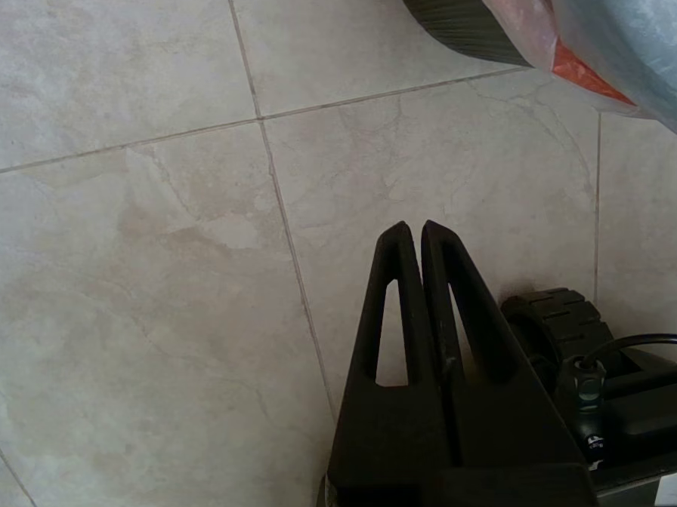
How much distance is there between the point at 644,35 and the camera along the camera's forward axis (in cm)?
13.6

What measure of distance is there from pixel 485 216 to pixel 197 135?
0.266m

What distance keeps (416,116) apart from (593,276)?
0.265 m

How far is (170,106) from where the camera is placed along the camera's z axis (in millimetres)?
392

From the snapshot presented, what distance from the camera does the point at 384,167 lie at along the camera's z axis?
0.431 m

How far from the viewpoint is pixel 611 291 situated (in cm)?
51.9

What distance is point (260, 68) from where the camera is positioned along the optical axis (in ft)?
1.283

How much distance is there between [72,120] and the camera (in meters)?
0.387

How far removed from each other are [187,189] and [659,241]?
481mm

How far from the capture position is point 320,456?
0.540 m

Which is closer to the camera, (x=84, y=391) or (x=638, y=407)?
(x=638, y=407)

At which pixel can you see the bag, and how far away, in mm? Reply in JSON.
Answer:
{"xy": [676, 66], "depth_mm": 140}

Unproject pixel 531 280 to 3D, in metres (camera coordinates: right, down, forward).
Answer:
(0.199, 0.028, 0.496)

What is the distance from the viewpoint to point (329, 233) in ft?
1.466

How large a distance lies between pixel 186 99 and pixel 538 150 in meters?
0.309

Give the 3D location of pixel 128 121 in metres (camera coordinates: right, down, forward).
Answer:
(-0.162, -0.102, 0.392)

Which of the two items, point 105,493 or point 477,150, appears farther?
point 105,493

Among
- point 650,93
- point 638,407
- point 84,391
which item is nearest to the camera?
point 650,93
